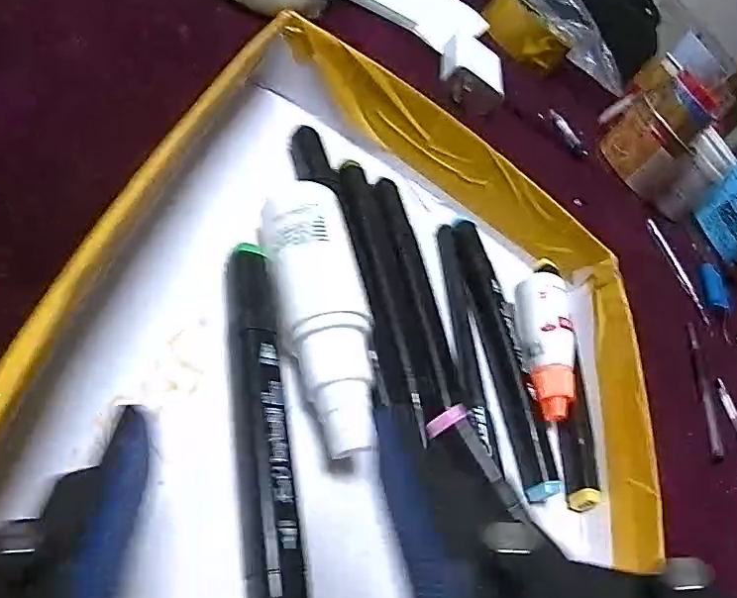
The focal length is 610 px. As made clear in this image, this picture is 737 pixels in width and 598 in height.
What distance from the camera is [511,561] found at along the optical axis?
0.262 ft

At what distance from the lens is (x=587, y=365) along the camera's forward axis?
305 millimetres

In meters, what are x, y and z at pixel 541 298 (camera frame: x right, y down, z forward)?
(0.083, 0.000, 0.284)

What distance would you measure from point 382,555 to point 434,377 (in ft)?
0.229

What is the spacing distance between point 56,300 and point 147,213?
0.082 metres

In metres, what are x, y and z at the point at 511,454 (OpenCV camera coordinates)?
(0.061, 0.064, 0.244)

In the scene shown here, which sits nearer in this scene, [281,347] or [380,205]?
[281,347]

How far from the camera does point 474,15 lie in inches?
23.95

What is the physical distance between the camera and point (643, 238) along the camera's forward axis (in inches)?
21.23

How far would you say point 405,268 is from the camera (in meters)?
0.250

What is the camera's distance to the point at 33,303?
153 mm

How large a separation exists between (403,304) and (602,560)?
14.1cm

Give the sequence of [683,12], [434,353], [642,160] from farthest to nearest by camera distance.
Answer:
[683,12], [642,160], [434,353]

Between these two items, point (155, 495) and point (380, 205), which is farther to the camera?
point (380, 205)

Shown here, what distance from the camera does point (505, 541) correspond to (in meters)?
0.085

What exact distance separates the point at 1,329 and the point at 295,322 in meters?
0.088

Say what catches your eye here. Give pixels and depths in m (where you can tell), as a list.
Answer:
- yellow-rimmed tray (115, 247)
- green-capped marker (272, 467): 0.158 m
- white bottle (321, 328): 0.188 m

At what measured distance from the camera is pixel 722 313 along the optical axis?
0.582 m
